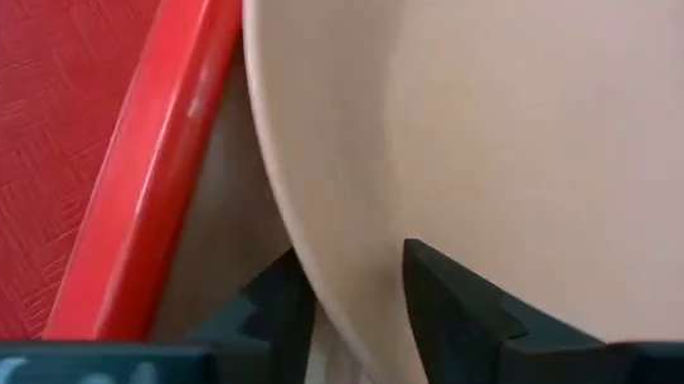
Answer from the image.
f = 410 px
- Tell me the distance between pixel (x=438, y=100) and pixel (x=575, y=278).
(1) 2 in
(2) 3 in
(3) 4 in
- 2
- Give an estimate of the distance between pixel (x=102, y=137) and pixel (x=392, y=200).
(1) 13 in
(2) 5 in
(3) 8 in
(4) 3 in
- 4
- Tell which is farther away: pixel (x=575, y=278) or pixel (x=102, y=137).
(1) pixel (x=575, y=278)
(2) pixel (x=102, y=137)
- 1
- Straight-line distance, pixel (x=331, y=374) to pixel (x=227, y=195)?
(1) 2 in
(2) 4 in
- 1
